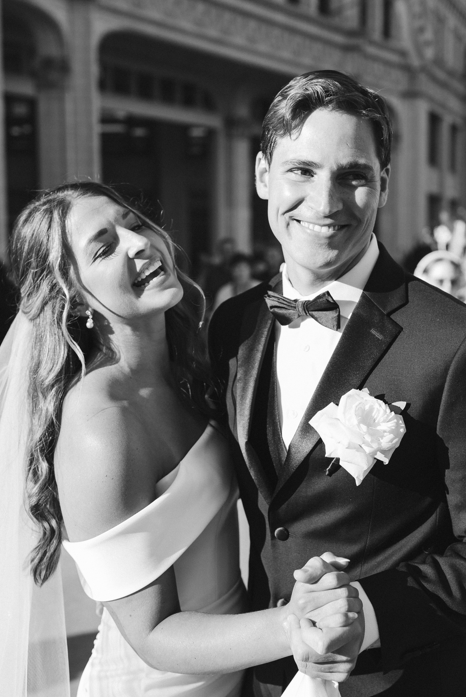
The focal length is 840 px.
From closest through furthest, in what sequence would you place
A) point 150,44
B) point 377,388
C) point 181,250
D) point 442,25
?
point 377,388 → point 181,250 → point 150,44 → point 442,25

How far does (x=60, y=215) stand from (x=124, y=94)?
22.3 m

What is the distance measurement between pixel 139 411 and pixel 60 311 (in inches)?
13.5

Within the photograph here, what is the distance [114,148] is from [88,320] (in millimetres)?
26170

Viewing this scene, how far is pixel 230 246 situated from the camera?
13300 mm

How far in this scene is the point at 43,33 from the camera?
18.1m

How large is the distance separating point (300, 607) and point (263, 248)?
20.1 meters

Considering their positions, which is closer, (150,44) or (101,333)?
(101,333)

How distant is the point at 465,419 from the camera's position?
172 cm

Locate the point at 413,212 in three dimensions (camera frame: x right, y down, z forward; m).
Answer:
(7.03, -5.29, 32.73)

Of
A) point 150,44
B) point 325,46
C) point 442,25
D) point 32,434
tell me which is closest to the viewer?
point 32,434

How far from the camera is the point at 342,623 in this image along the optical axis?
1522 millimetres

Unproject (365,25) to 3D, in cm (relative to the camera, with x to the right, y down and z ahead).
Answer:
(482, -1179, 3070)

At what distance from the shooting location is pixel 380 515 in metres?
1.82

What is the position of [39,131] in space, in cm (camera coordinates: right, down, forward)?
(-425, -476, 1860)

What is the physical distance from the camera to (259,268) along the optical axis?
45.0 ft

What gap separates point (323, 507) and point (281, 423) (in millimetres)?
218

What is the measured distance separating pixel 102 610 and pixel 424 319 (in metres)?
1.28

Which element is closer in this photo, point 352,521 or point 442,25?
point 352,521

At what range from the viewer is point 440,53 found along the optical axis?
39.4 metres

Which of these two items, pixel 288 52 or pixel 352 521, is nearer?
pixel 352 521

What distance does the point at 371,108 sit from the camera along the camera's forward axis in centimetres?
183

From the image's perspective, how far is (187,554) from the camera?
2091mm
